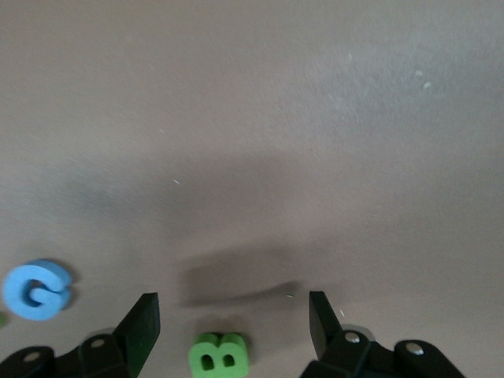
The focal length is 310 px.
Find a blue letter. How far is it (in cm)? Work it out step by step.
Location: (35, 290)
Endpoints: (32, 320), (41, 259)
Size in pixels = sqrt((41 - 32)**2 + (320 - 259)**2) = 62 px
Physical size ~ 3.2 cm
Depth = focal length * physical size / size in pixels = 310 * 3.2 / 62 = 16.0 cm
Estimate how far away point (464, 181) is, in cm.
15.9
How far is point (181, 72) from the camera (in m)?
0.152
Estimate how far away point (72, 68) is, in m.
0.152
